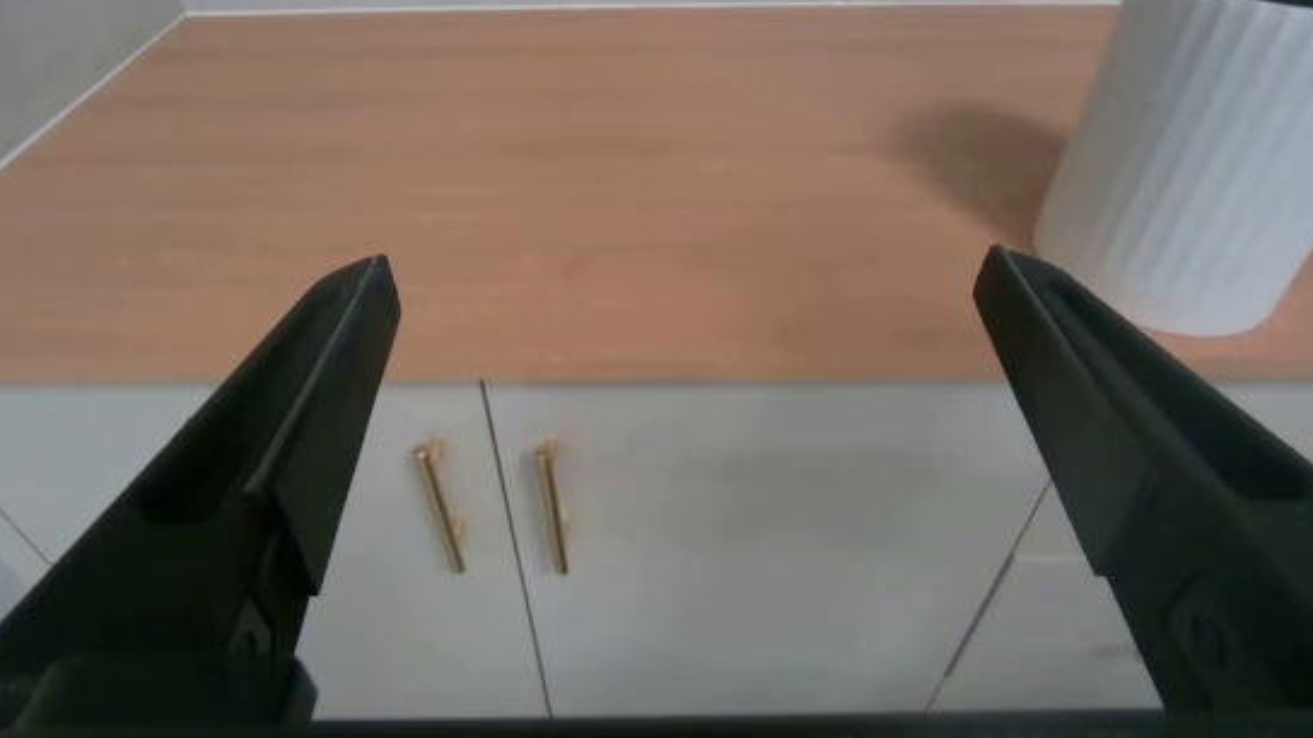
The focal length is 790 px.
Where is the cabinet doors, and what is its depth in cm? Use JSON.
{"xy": [705, 546], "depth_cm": 62.5}
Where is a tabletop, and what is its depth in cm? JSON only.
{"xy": [585, 157], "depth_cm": 66.3}
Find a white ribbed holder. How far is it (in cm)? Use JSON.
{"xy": [1227, 136], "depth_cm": 40.0}
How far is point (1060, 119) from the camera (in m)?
0.703
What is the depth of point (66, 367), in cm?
48.1
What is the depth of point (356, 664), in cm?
80.4
